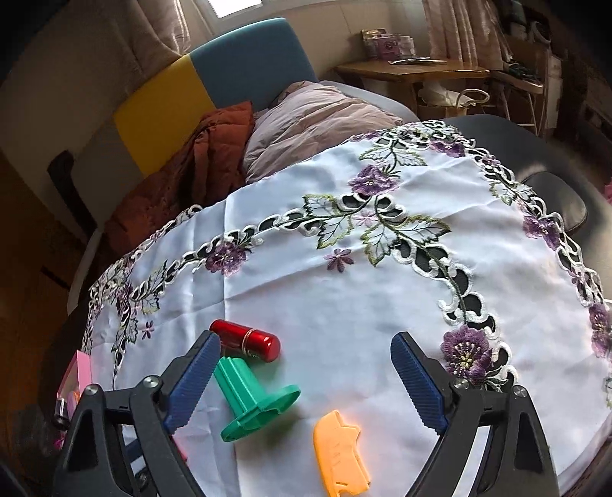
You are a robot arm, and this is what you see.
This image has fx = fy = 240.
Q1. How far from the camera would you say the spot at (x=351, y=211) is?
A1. 10.2 in

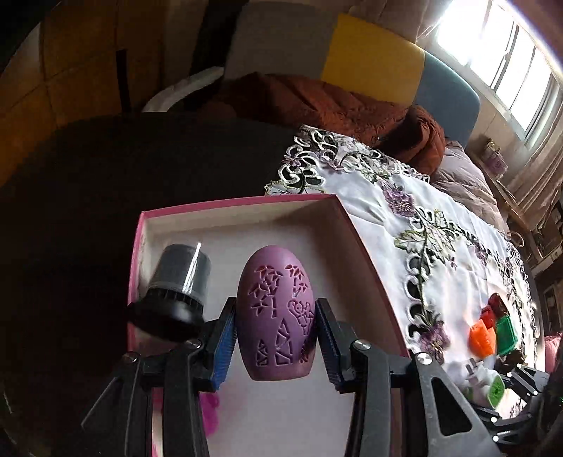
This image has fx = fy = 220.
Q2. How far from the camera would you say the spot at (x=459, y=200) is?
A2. 17.5 in

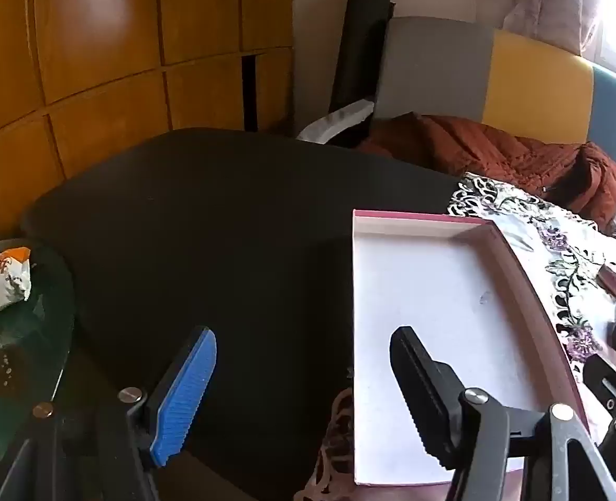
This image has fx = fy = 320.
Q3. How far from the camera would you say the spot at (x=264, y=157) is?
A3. 23.0 in

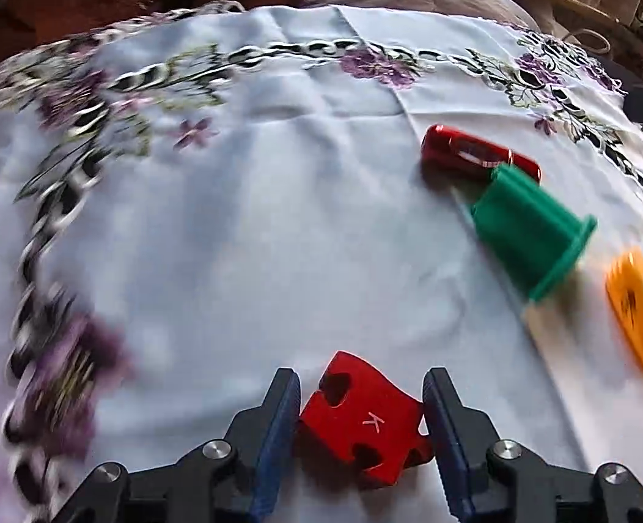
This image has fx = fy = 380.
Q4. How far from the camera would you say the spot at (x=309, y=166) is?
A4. 7.4 in

